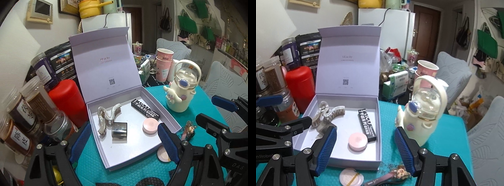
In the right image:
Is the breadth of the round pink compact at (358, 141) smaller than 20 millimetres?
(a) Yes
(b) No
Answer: (b)
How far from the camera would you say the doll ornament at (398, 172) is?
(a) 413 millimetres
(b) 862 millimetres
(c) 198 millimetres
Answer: (c)
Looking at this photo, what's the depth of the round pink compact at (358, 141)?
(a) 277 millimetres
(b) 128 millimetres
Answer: (a)
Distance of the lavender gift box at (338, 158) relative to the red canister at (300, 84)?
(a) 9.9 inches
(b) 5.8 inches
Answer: (a)
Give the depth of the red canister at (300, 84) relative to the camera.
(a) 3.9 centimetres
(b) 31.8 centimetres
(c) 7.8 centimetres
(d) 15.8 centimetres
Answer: (b)
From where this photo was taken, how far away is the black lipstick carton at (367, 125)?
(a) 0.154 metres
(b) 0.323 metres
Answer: (b)
